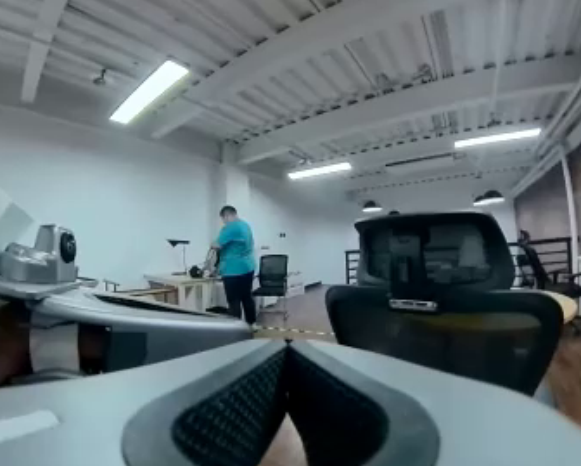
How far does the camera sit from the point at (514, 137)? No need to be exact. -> 2.7 m
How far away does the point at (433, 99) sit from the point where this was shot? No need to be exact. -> 2.6 m
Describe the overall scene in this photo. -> This is an indoor workspace with white walls and a ribbed, beamed ceiling. A person stands near a table towards the back, and there is dark seating in the room. The dark, textured fingers of a gripper are visible at the bottom of the view.
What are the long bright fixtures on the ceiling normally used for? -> Lighting the room
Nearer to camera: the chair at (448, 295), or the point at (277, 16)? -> The chair at (448, 295)
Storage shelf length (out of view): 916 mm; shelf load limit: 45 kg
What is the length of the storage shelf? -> 916 mm
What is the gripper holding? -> Nothing
